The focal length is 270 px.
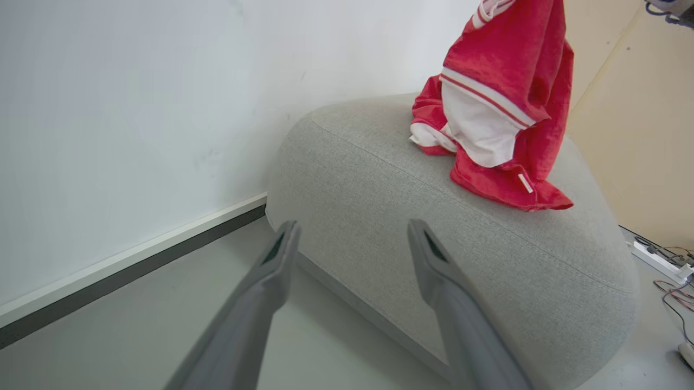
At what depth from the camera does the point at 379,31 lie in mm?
690

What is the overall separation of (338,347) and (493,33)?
51.2 centimetres

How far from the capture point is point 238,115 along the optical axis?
1.569 ft

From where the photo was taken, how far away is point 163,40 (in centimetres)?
32.5

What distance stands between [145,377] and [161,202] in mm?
263

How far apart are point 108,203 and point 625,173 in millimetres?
1775

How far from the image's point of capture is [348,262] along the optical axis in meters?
0.422

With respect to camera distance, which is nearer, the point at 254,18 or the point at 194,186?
the point at 254,18

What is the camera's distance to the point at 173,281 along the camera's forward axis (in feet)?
1.592

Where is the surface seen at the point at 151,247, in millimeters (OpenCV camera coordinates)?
(-338, 73, 454)

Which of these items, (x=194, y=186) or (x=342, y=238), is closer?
(x=342, y=238)

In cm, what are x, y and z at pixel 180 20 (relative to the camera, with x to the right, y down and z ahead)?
(-21.1, -23.7, 32.9)

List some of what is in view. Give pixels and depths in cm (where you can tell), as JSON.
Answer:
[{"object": "seat", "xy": [436, 225]}, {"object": "power strip", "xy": [657, 260]}, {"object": "clothing", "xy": [501, 109], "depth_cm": 29.9}, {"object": "dark baseboard", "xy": [135, 271], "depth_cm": 45.7}]

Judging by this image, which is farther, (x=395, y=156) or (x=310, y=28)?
(x=310, y=28)

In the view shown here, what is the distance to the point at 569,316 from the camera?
288 millimetres

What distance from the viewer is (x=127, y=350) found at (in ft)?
1.242

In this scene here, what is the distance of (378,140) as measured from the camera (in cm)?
38.8
